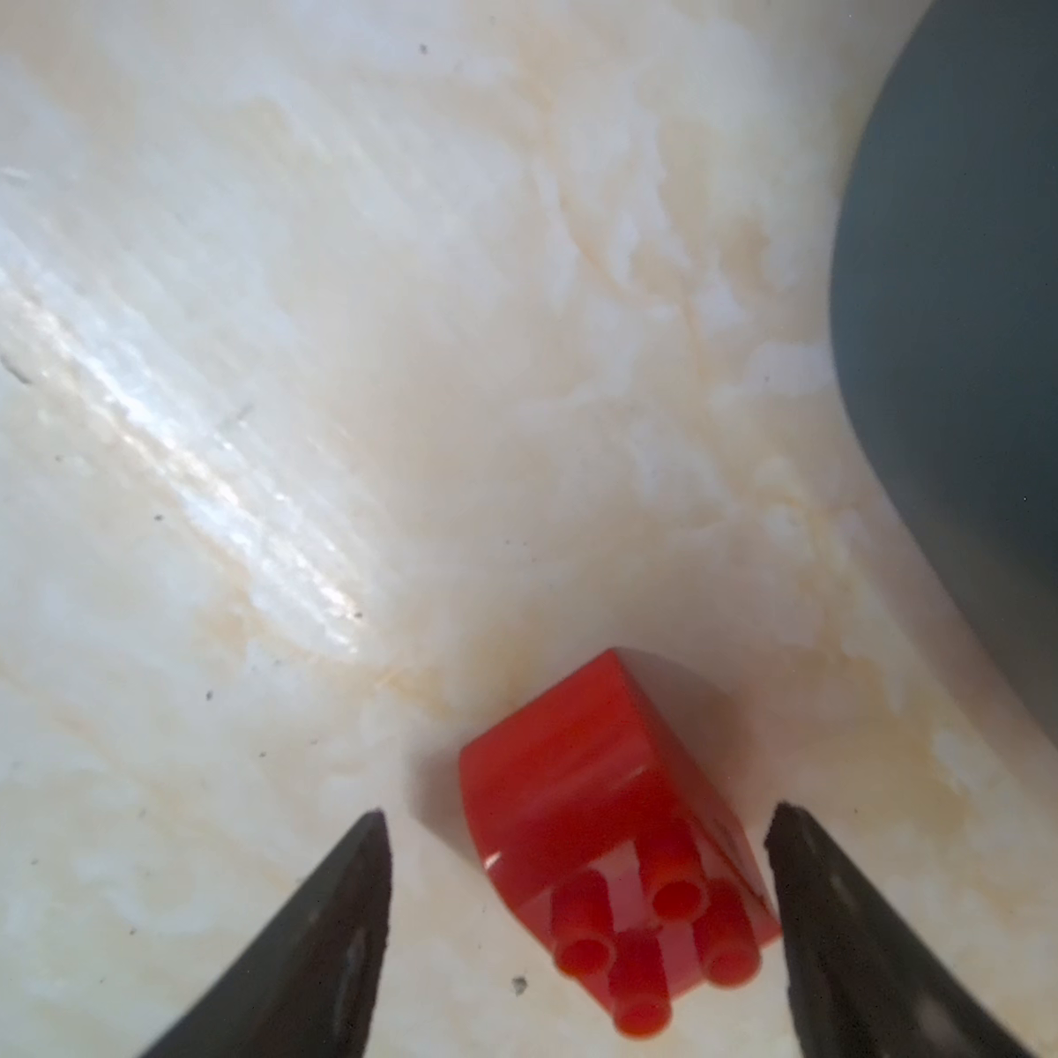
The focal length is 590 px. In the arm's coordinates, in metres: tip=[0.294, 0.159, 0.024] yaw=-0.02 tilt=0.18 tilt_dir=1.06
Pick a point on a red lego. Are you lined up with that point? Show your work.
Red lego: at (604, 828)
Going straight down, the gripper lands at: (574, 844)
Error right in the picture ≈ 0.004 m
Error up in the picture ≈ 0.007 m
Picture right, in the arm's axes = (cos(yaw), sin(yaw)) = (cos(-0.02), sin(-0.02)) = (1.000, -0.020)
Picture up, in the arm's axes = (-sin(yaw), cos(yaw)) = (0.020, 1.000)
Move = error right × picture right + error up × picture up = 0.004 × (1.000, -0.020) + 0.007 × (0.020, 1.000) = (0.004, 0.007) m
New position = tip + move = (0.294, 0.159) + (0.004, 0.007) = (0.298, 0.166) m
Length of the move = √(0.004² + 0.007²) = 0.008 m
Lined up (within 0.02 m)? 0.008 < 0.02, so yes
